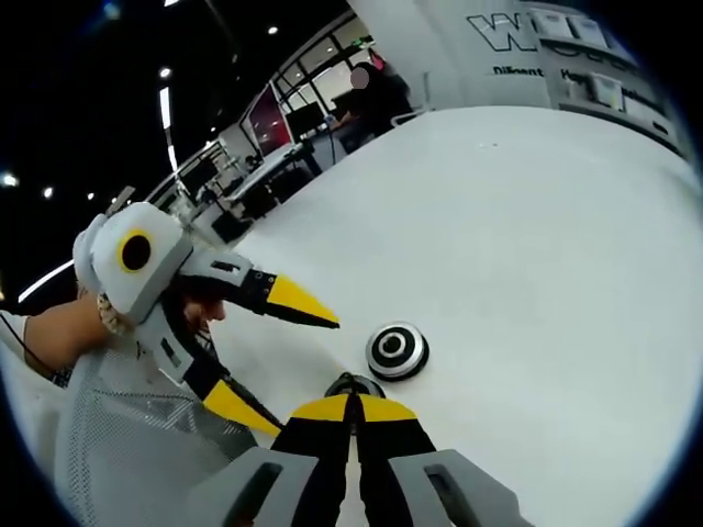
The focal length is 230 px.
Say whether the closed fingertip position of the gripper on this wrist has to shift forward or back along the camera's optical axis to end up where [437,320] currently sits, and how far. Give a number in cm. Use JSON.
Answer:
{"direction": "forward", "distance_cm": 4.6}

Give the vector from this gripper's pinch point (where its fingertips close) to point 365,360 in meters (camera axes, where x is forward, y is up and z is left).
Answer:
(0.050, -0.001, -0.005)

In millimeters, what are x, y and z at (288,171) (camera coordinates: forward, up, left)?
(2454, 1292, 775)

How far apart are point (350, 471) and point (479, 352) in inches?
4.69

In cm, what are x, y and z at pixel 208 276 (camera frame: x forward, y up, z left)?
(13.9, 0.3, 10.1)

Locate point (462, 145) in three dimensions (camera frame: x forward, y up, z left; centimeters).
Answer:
(39.4, 29.0, -23.2)

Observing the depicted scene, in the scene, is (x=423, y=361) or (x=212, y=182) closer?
(x=423, y=361)

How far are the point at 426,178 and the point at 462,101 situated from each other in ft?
5.936

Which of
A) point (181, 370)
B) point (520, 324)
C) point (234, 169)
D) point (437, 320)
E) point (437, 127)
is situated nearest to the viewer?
point (181, 370)

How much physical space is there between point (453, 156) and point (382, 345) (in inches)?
15.49

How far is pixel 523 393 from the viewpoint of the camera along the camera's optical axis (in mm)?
103

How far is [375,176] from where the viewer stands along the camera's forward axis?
44.3 centimetres

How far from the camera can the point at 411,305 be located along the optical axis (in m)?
0.192

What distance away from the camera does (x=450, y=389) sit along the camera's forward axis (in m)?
0.131

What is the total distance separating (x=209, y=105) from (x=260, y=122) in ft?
13.876

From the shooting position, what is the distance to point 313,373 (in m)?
0.186

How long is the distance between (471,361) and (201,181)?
3.680m

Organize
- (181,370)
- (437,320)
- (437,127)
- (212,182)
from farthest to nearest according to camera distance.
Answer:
(212,182) → (437,127) → (437,320) → (181,370)

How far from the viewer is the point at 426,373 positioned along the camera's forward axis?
0.146 m

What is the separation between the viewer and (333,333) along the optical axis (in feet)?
0.687

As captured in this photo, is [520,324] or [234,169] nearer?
[520,324]

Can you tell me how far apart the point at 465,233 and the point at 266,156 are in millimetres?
835

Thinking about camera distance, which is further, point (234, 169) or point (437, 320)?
point (234, 169)

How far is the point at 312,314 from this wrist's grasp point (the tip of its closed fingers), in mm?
52

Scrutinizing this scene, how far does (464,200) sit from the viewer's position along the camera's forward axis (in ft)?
0.857

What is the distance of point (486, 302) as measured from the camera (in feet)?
0.525

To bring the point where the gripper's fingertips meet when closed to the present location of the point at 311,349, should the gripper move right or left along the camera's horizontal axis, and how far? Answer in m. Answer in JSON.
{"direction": "left", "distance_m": 0.043}
